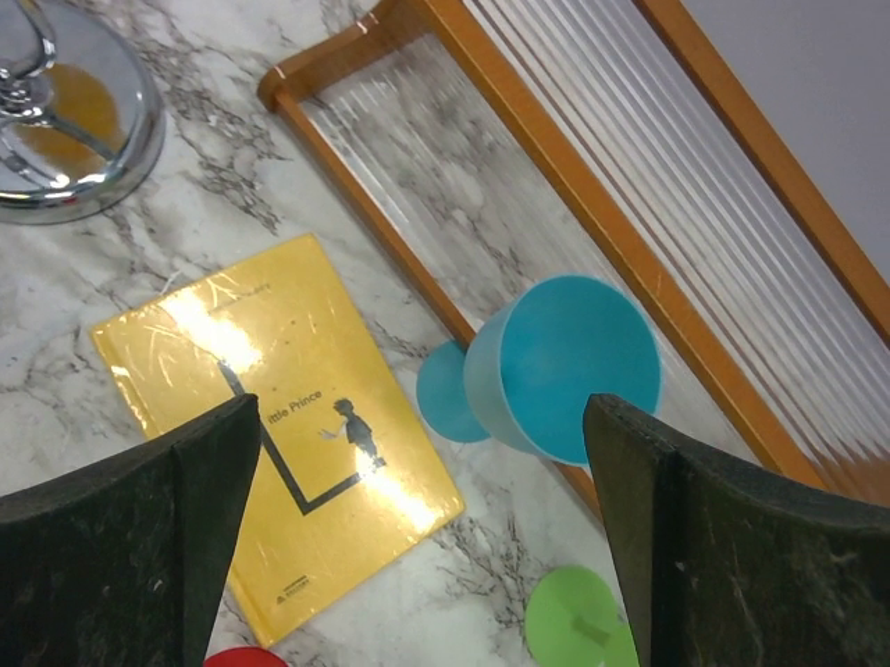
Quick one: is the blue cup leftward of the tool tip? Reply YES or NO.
NO
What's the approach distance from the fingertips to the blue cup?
0.10 m
